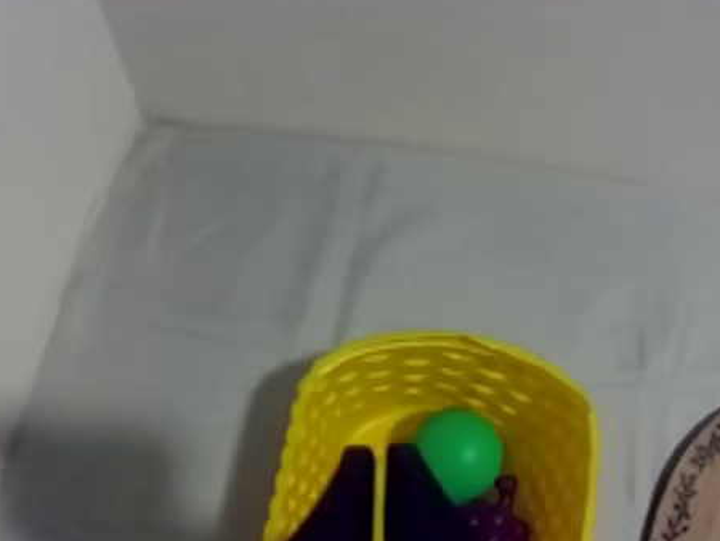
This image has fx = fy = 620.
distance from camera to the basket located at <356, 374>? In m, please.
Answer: 0.413 m.
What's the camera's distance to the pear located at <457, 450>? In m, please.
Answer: 0.406 m.
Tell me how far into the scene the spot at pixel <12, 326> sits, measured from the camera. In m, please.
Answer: 0.456 m.
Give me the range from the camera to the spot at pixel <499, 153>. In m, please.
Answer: 0.607 m.
